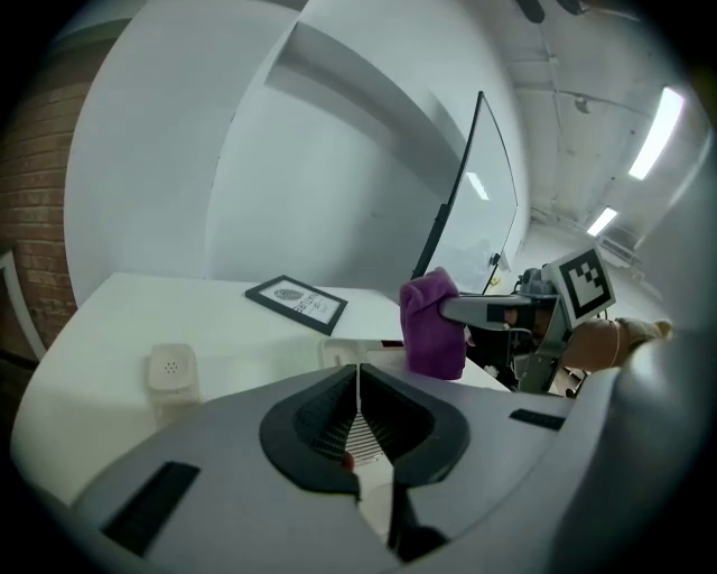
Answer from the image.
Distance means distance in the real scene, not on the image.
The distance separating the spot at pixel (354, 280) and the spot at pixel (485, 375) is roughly 652 mm.
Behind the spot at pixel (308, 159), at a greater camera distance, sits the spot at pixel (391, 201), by 261 mm.
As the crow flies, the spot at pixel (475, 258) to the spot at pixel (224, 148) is 1220 mm.
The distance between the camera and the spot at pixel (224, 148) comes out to 332 mm.
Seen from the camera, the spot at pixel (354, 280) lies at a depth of 839 mm.
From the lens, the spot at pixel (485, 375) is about 339 mm away.
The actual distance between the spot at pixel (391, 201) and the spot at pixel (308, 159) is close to 418 mm.
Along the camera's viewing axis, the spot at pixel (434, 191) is 865 mm out.
